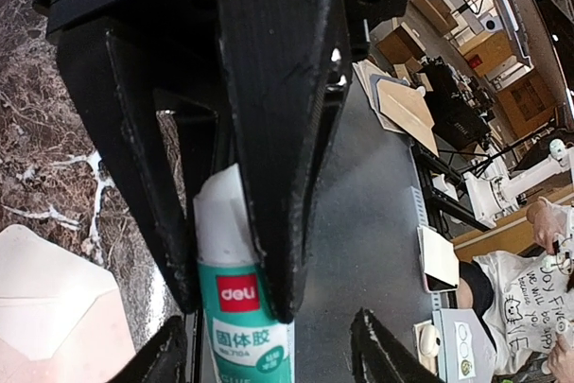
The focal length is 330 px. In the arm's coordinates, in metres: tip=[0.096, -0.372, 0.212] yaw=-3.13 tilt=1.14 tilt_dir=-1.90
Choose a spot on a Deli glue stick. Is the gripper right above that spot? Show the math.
Deli glue stick: pixel (249, 327)
Going straight down, the gripper lands at: (129, 335)
Gap right in the picture: about -0.018 m (measured parallel to the ground, though from here the point appears right of the landing spot)
Gap up in the picture: about -0.002 m
Picture right, in the arm's axes = (cos(yaw), sin(yaw)) = (cos(-3.13), sin(-3.13)) = (-1.000, -0.012)
Picture up, in the arm's axes = (-sin(yaw), cos(yaw)) = (0.012, -1.000)
Move = gap right * picture right + gap up * picture up = -0.018 * (-1.000, -0.012) + (-0.002) * (0.012, -1.000) = (0.018, 0.002) m
Goal = tip + move = (0.096, -0.372) + (0.018, 0.002) = (0.114, -0.370) m
Distance to move = sqrt(0.018^2 + 0.002^2) = 0.018 m
Lined up (within 0.02 m)? 0.018 < 0.02, so yes
